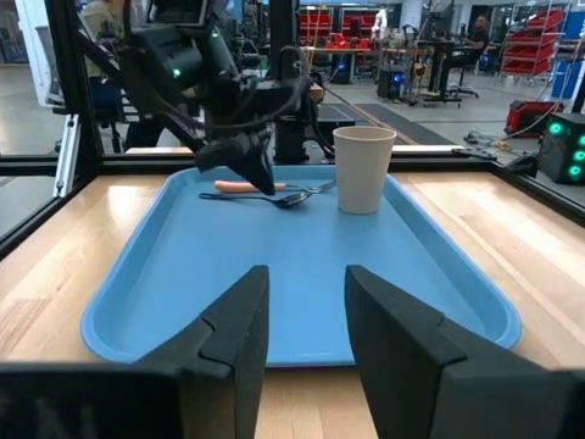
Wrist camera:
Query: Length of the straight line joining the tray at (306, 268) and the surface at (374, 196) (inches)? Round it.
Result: 7 inches.
